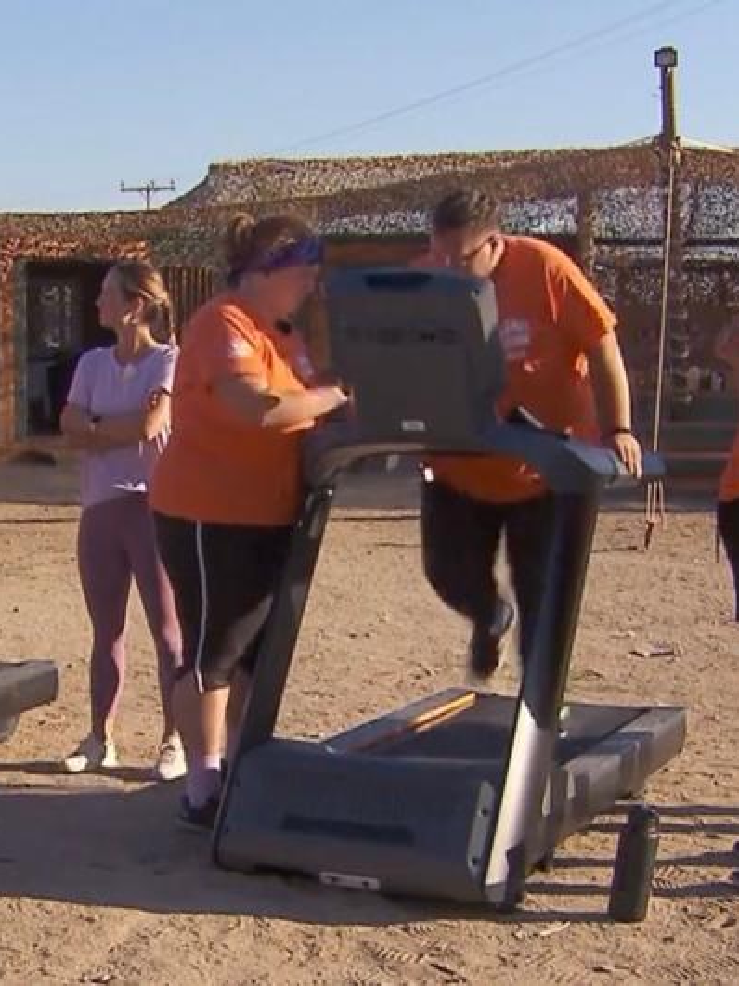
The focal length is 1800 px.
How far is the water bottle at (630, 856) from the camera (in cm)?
432.8
